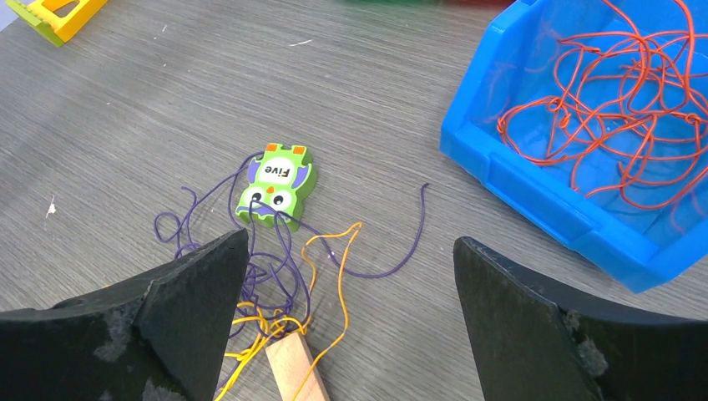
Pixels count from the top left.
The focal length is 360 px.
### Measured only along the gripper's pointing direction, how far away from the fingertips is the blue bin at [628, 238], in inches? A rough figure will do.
Approximately 1 in.

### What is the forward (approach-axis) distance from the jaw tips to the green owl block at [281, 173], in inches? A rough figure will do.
Still 5 in.

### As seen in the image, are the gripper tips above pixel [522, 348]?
Yes.

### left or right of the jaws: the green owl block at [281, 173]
Looks like left.

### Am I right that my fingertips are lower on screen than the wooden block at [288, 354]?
No.

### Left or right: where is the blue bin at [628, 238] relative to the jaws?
For the blue bin at [628, 238], it's right.

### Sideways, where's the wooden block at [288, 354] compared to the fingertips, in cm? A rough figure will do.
Just about 4 cm left.

